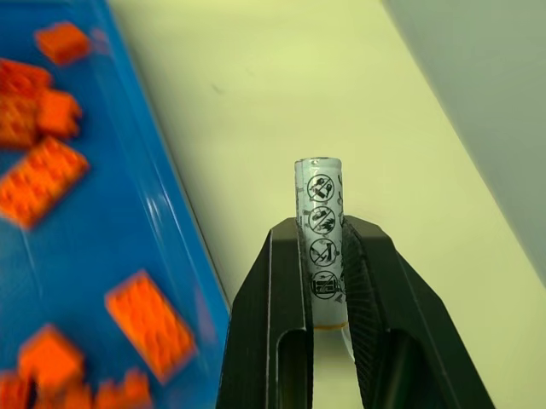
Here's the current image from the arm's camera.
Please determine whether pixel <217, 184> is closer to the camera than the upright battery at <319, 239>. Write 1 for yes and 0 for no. 0
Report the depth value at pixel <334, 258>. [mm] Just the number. 88
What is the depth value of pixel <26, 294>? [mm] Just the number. 210
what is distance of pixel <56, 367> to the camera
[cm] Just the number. 19.2
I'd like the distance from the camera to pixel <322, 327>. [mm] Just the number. 87
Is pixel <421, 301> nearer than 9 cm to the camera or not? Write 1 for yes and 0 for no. 1
